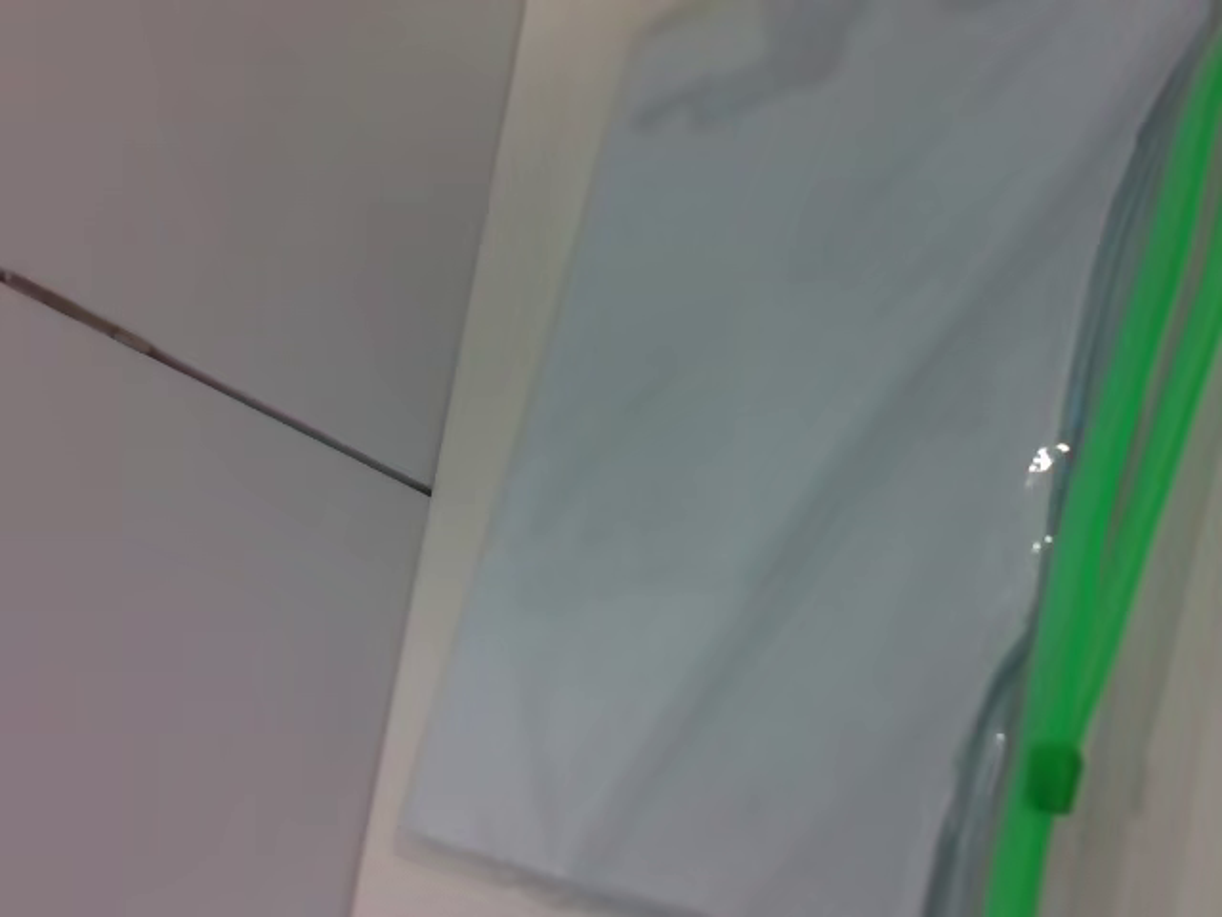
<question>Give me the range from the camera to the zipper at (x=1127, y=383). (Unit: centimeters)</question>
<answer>28.0cm.</answer>
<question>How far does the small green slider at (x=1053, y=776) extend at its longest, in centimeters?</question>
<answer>1.5cm.</answer>
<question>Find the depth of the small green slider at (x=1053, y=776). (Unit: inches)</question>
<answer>10.1in.</answer>
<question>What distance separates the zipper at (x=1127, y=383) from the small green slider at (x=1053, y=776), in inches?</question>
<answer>3.7in.</answer>
